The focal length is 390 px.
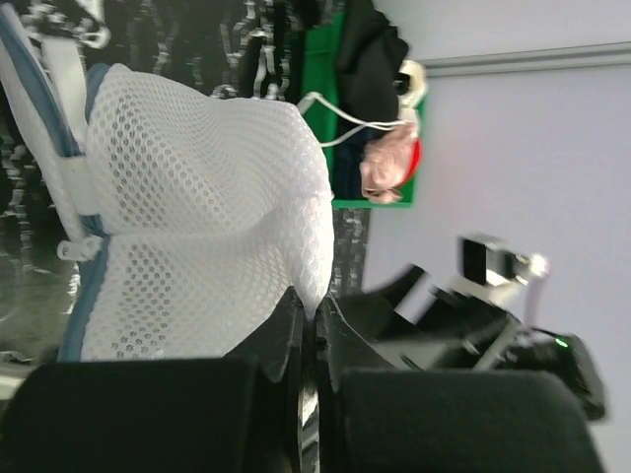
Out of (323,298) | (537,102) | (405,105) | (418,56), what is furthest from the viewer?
(418,56)

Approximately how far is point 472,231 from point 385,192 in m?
0.26

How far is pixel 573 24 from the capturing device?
22.82 inches

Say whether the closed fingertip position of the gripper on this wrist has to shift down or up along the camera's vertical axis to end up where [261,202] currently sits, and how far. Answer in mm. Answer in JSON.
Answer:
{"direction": "up", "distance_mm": 34}

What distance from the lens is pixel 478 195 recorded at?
0.76m

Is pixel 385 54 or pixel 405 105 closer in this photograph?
pixel 385 54

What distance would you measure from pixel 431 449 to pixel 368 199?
59.1cm

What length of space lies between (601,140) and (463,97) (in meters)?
0.25

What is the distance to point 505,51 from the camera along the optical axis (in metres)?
0.69

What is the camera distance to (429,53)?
2.447 ft

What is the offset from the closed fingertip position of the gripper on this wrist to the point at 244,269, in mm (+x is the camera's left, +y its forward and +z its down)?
(27, 2, -8)

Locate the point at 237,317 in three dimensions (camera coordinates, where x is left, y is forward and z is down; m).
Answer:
(0.031, 0.149, 0.030)

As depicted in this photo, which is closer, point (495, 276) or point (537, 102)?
point (495, 276)

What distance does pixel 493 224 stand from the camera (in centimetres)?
74.5

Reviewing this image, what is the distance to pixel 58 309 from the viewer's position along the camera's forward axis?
299mm

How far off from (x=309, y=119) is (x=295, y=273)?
1.377 feet

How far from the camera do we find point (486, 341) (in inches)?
11.16

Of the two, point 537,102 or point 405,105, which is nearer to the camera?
point 405,105

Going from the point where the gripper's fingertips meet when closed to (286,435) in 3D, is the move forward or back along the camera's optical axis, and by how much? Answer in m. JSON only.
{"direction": "back", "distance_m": 0.088}

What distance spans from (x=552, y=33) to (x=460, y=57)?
0.17 m

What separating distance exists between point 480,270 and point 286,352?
303 mm

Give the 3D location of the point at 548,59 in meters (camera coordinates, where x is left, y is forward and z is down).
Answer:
(-0.409, 0.670, -0.319)

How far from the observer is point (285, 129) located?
0.15 metres

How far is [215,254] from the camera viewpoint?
15.9 cm

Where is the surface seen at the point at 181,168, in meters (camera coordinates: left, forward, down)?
(0.057, 0.162, -0.031)

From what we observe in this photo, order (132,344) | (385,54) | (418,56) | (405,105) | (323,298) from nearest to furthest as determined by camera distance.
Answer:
1. (323,298)
2. (132,344)
3. (385,54)
4. (405,105)
5. (418,56)

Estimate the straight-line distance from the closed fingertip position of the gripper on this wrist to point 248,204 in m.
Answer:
0.04
